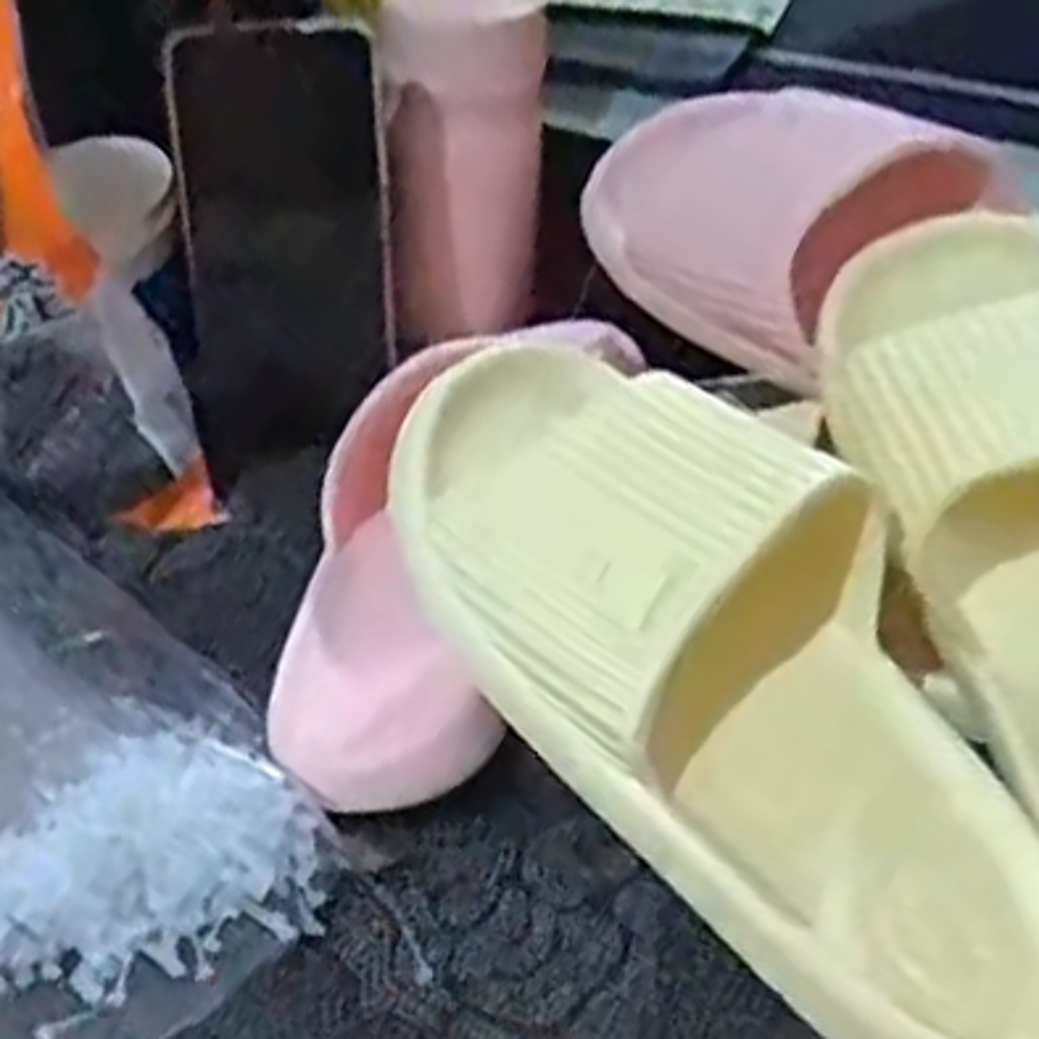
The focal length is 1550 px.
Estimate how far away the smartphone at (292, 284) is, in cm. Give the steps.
Opposite edges: (266, 22), (298, 450)
Real span parallel to the image plane: about 16.5 cm
Span in the image = sqrt((298 - 266)^2 + (450 - 22)^2) = 429 px
Depth = focal length * real span / span in the image = 1550 * 16.5 / 429 = 59.6 cm
